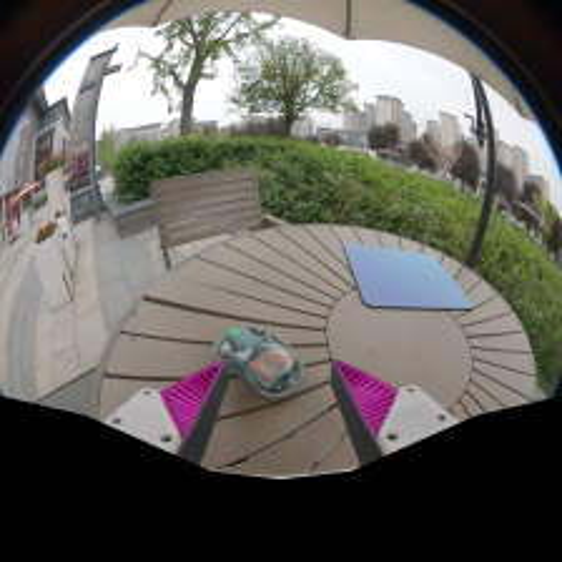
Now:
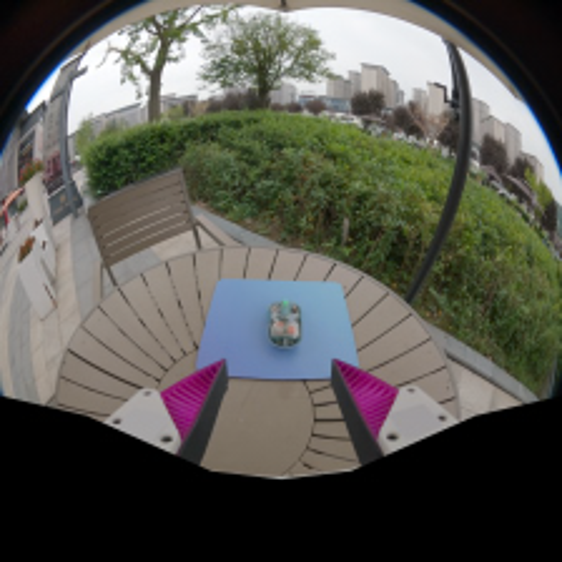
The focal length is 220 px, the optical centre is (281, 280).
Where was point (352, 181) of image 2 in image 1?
[389, 205]
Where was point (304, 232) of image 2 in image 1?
hidden
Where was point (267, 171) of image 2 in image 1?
[305, 194]
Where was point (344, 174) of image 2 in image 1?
[381, 198]
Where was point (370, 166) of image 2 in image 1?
[402, 192]
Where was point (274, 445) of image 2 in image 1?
[450, 357]
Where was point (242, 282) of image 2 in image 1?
[362, 246]
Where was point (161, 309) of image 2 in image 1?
[292, 259]
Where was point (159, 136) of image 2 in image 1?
[194, 151]
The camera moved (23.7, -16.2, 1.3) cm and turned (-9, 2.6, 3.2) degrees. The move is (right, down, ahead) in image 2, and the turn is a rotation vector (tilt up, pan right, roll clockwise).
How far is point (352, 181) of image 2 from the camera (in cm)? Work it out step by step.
In image 1: (389, 205)
Lens distortion: too large to triangulate
Depth ≈ 148.6 cm
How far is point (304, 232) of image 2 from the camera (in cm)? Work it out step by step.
In image 1: hidden, so can't triangulate
Depth ≈ 179.7 cm
